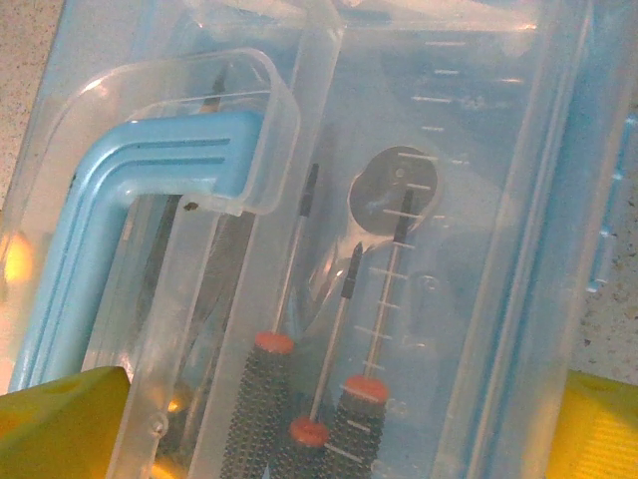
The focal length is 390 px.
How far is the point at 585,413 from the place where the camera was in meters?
0.075

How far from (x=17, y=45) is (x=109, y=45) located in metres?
0.110

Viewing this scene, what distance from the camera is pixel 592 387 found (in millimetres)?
77

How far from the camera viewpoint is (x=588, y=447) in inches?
2.93

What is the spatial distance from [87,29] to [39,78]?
0.188 feet

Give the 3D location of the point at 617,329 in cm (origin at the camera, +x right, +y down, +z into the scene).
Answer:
(11.6, 3.4, 15.1)

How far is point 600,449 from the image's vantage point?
0.072 meters

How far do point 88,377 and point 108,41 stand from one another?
0.946 ft

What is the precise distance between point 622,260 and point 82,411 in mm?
186

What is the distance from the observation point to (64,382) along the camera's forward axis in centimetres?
8.2

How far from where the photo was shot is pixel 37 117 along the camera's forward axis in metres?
0.299

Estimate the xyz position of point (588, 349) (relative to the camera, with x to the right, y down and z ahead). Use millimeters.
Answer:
(107, 42, 154)

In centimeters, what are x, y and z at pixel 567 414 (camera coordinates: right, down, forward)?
(5.1, 3.5, 8.0)

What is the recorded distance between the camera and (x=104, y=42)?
0.286 meters

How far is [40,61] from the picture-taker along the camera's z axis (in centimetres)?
31.1

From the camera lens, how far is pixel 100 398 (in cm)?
8.5
